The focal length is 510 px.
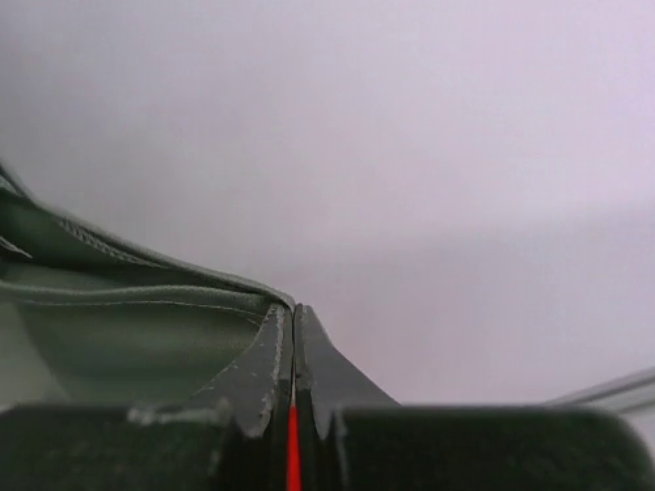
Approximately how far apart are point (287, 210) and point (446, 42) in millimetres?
233

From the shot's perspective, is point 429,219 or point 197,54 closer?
point 197,54

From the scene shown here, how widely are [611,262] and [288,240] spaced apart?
321mm

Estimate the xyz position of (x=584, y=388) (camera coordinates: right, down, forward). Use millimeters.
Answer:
(288, 160, 587)

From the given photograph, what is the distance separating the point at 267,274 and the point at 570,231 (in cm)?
33.2

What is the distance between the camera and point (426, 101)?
44.4 centimetres

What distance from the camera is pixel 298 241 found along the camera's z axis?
57.7cm

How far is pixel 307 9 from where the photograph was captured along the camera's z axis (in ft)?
1.386

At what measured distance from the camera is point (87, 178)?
2.001 ft

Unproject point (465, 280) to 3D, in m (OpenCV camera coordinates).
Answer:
(0.144, 0.037, 0.546)

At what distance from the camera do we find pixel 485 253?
518 mm

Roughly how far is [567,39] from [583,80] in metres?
0.034

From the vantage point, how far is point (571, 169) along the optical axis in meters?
0.445

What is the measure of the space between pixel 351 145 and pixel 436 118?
82 millimetres

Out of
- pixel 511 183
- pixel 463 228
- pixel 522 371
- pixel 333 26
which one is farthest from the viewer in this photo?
pixel 522 371

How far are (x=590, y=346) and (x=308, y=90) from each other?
391 millimetres

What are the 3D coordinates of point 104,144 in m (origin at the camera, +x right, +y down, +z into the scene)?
(-0.255, -0.115, 0.570)

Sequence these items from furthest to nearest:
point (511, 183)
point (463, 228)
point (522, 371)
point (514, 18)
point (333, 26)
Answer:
point (522, 371) > point (463, 228) > point (511, 183) > point (333, 26) > point (514, 18)

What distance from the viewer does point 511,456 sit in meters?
0.032

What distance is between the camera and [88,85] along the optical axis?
52.6 centimetres

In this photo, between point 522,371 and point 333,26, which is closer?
point 333,26

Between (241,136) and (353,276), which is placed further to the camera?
(353,276)

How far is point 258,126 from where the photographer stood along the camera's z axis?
50.1cm
